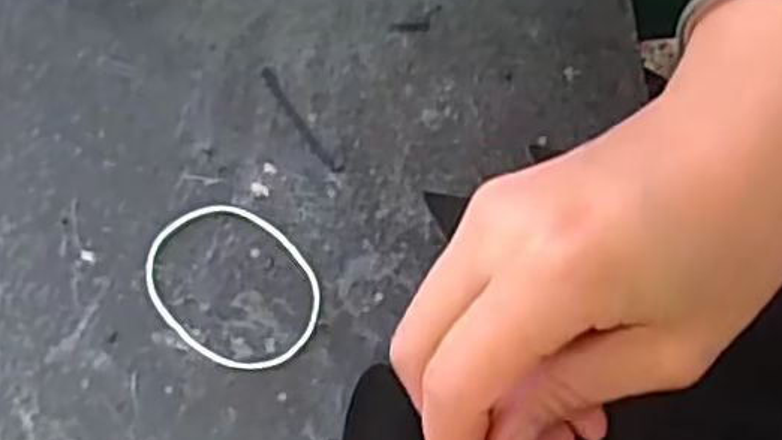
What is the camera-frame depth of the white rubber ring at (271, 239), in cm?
32.6
